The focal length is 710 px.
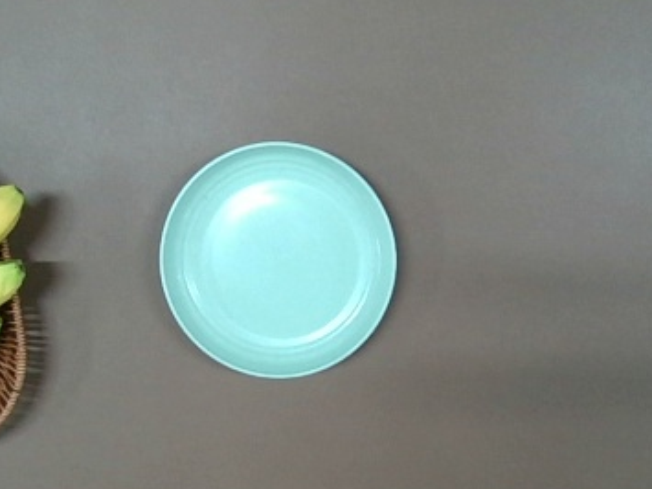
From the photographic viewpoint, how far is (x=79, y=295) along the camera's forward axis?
62.6cm

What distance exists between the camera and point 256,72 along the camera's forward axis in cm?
61.1

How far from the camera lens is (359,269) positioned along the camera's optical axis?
0.617 m

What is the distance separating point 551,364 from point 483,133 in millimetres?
212

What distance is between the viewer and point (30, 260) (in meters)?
0.623

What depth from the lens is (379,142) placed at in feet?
2.020

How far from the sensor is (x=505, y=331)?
2.060 ft

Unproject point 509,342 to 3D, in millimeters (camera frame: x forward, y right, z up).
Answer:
(628, 163, -88)

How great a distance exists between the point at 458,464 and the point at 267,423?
178 mm

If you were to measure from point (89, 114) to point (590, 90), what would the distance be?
0.424 meters

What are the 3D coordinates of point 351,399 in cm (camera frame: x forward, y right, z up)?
(63.3, 2.3, -14.0)

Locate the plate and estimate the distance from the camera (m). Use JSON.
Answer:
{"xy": [278, 258], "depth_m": 0.619}

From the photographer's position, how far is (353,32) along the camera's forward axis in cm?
60.9

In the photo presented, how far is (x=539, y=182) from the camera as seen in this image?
618mm

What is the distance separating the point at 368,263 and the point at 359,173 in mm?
77
